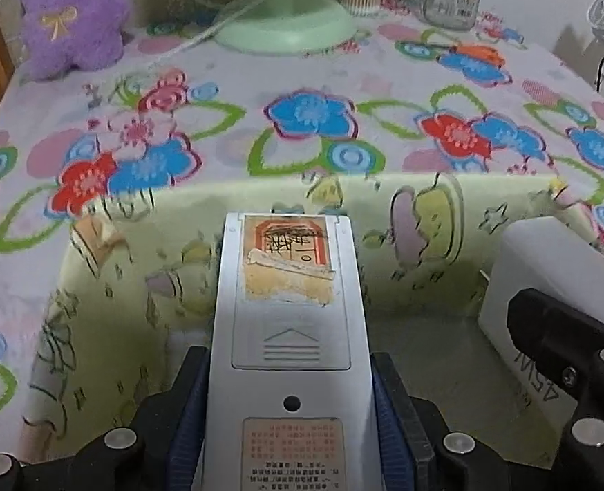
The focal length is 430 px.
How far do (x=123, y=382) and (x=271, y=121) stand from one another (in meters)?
0.253

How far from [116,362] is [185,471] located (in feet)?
0.227

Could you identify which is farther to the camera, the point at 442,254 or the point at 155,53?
the point at 155,53

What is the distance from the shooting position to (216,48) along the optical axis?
0.433 meters

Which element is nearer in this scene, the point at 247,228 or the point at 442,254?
the point at 247,228

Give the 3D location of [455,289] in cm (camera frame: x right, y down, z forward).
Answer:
(7.3, 2.1, 19.2)

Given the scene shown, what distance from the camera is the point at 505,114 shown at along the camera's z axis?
1.181ft

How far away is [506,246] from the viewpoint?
124 mm

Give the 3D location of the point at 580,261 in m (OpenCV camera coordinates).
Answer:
(0.083, 0.005, 0.107)

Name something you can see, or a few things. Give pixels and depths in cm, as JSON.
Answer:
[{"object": "charger block", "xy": [558, 279], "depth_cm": 10.4}, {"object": "open yellow cartoon-print fabric box", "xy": [115, 265], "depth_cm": 14.3}, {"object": "white remote control", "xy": [288, 389], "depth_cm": 10.4}]

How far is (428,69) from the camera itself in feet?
1.338

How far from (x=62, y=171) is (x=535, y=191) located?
1.071ft

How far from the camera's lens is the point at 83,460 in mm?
65

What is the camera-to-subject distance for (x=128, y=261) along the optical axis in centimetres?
15.0

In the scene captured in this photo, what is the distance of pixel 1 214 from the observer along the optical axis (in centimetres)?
27.0

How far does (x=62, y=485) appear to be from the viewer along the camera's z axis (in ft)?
0.207

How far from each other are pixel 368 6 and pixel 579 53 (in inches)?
24.62

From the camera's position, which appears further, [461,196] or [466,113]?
[466,113]
